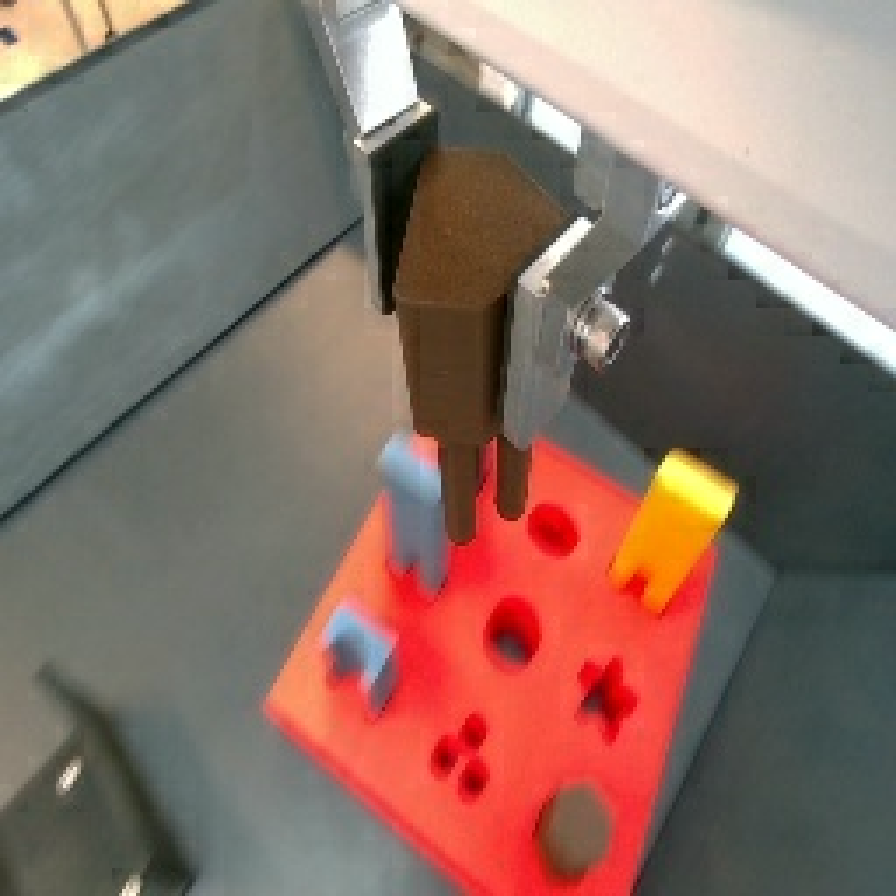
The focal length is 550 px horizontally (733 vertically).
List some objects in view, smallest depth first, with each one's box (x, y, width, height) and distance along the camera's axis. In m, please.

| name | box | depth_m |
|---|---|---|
| brown round peg | [536, 784, 76, 98] | 0.274 |
| yellow block | [609, 452, 129, 160] | 0.304 |
| blue block | [378, 434, 70, 158] | 0.305 |
| blue block | [322, 602, 77, 112] | 0.325 |
| black metal bracket | [0, 665, 192, 231] | 0.355 |
| red board with holes | [266, 444, 448, 452] | 0.357 |

